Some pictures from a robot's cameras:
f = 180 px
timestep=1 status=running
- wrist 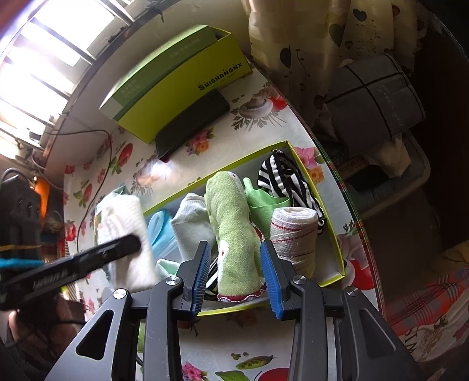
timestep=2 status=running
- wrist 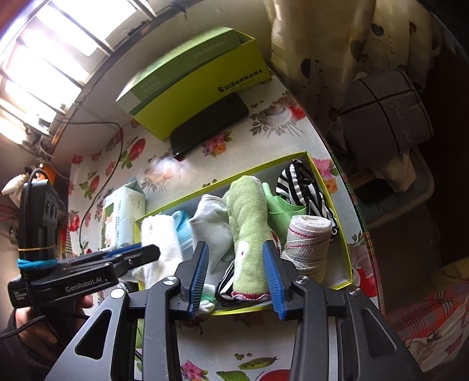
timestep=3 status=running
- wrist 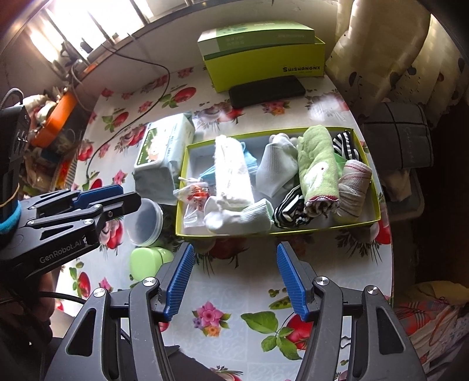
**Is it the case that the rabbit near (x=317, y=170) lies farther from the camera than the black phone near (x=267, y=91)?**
no

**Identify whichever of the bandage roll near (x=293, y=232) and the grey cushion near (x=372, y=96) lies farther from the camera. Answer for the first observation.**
grey cushion

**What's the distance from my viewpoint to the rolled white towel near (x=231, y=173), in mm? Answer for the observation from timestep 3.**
213

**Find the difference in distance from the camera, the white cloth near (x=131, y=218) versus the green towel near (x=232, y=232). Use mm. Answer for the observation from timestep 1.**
25

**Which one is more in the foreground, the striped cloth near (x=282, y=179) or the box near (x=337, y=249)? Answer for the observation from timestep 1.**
box

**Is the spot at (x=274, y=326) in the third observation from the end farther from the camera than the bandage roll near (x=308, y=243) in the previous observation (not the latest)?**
yes

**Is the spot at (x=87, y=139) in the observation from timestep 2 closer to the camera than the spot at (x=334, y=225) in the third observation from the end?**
no

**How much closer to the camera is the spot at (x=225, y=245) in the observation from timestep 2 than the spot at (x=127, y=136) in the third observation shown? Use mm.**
221

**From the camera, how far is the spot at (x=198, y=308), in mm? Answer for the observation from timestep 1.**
71

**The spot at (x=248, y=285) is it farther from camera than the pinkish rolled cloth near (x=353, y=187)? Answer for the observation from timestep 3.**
yes

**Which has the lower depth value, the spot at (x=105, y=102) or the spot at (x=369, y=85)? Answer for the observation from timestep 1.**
spot at (x=105, y=102)

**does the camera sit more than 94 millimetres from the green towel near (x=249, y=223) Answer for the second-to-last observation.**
yes

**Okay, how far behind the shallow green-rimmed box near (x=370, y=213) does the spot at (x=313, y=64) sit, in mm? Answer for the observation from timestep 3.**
104

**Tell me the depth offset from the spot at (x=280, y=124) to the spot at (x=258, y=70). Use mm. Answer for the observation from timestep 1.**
53

